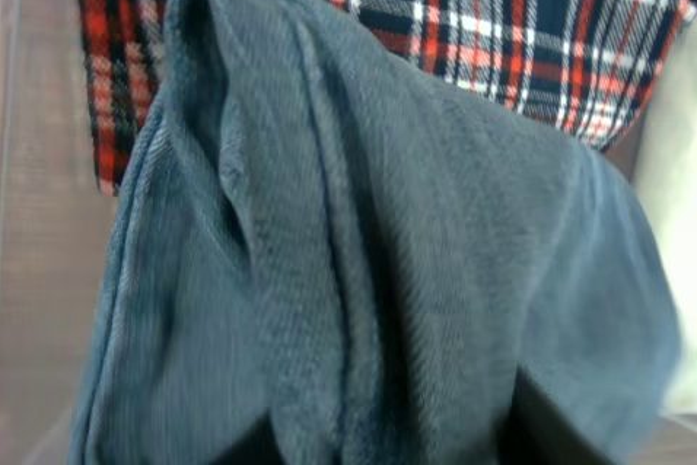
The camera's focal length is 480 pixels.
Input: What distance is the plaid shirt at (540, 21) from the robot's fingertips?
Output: 0.152 meters
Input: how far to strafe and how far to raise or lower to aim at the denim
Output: left 0.006 meters, up 0.026 meters
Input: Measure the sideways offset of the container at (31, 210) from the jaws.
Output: left 0.152 meters
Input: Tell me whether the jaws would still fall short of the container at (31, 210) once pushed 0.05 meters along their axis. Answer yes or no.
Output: yes
